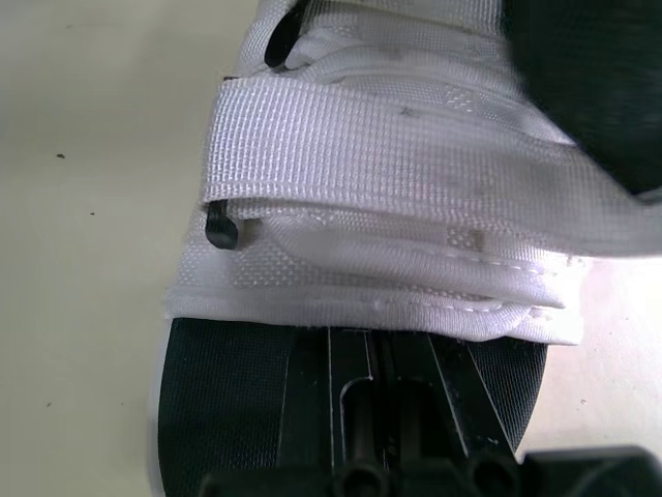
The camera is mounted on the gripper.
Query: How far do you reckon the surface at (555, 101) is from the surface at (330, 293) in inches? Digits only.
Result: 2.0
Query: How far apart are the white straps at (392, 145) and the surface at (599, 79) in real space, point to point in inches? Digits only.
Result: 1.4
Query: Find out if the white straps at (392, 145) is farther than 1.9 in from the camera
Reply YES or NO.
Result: YES
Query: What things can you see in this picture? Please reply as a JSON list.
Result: ["white fabric item with a woven strap", "black textured surface under the white fabric", "black gripper parts", "blurry dark object at the upper right", "pale surface with small dark specks"]
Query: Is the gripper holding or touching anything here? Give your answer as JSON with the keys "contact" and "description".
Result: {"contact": "unclear", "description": "The black gripper is right at the edge of the strapped fabric item and overlaps it in view, but a firm grip can't be confirmed."}
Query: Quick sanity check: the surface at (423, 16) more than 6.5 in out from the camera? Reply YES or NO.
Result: NO
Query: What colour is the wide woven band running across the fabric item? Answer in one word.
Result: White
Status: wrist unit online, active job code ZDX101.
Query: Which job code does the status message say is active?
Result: The active job code is ZDX101.
